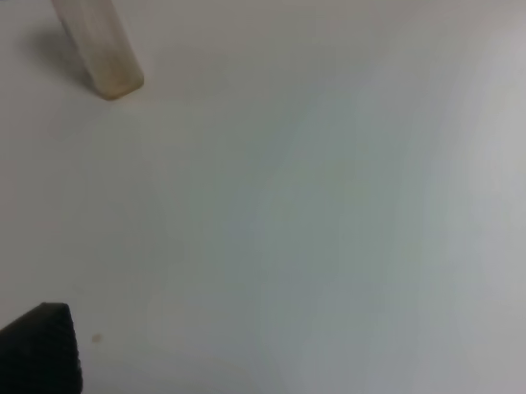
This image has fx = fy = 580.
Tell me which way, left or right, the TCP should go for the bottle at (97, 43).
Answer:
left
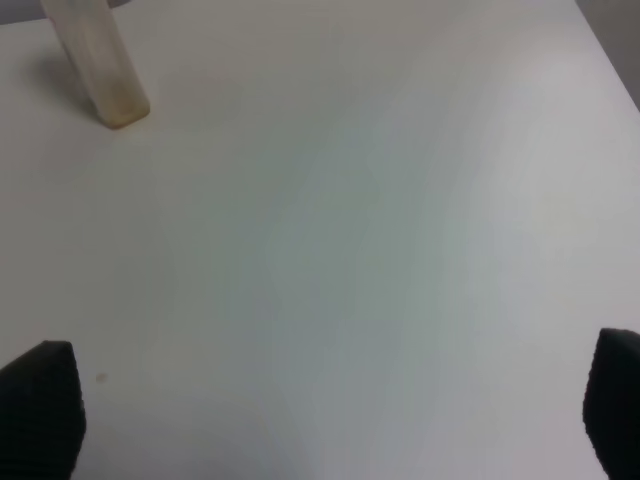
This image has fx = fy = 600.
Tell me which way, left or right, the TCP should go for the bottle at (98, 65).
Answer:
left
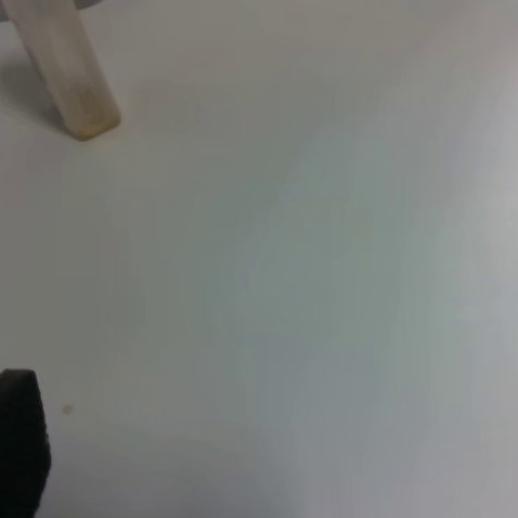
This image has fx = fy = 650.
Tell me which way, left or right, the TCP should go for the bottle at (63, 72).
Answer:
left
